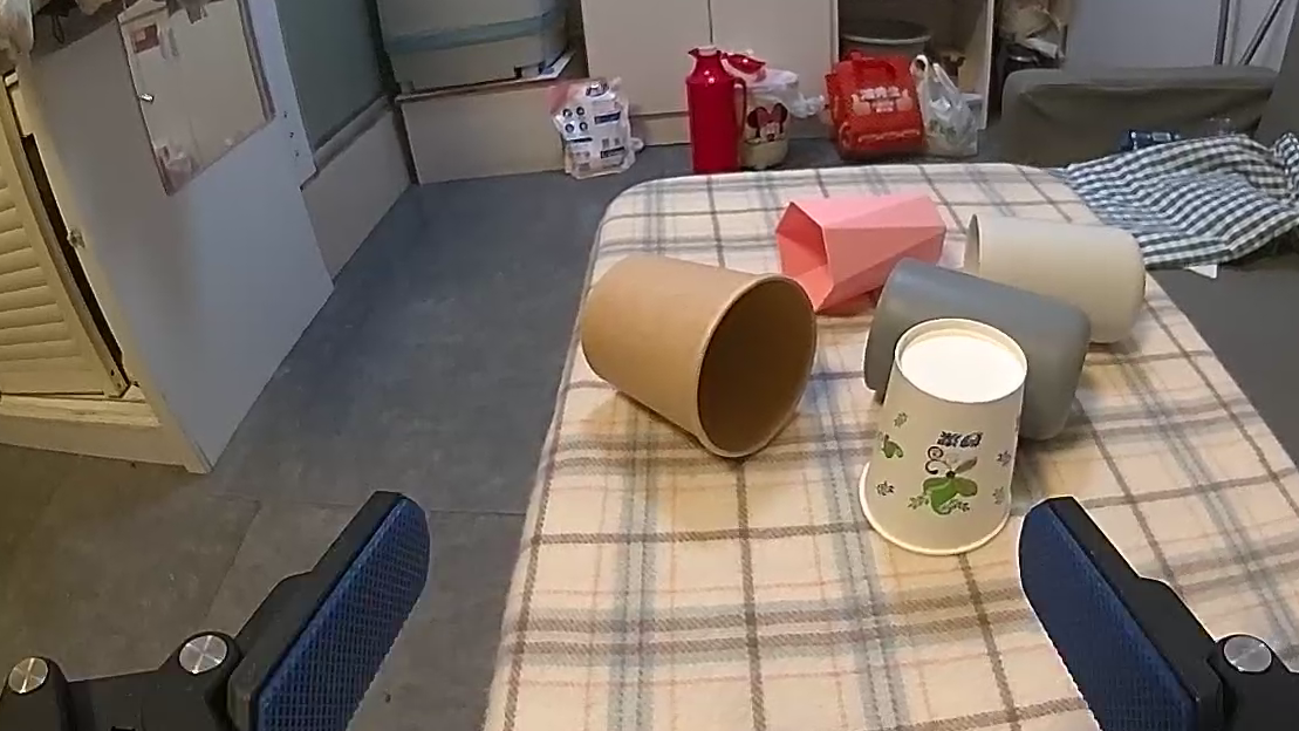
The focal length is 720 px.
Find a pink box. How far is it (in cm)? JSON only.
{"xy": [861, 245], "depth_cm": 42.5}
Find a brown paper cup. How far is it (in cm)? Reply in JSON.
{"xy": [703, 353], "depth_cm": 30.1}
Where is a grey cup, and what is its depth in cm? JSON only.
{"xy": [1050, 357], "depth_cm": 30.7}
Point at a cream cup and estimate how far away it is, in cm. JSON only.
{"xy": [1060, 262], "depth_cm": 36.9}
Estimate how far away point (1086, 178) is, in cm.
100.5
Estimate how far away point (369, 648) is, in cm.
8.3
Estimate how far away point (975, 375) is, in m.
0.27
